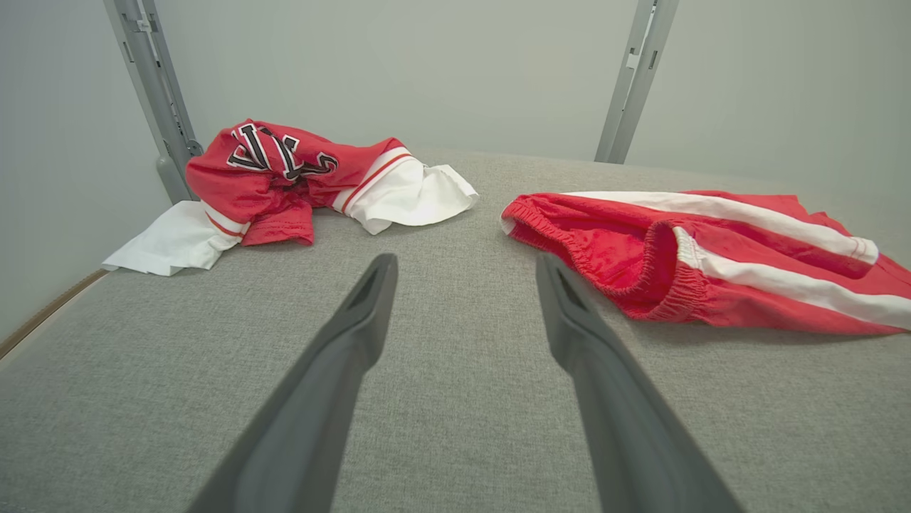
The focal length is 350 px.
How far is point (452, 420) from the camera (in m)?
0.19
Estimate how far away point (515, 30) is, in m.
0.69
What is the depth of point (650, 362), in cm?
22.3
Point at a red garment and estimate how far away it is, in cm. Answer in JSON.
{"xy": [270, 172], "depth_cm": 29.0}
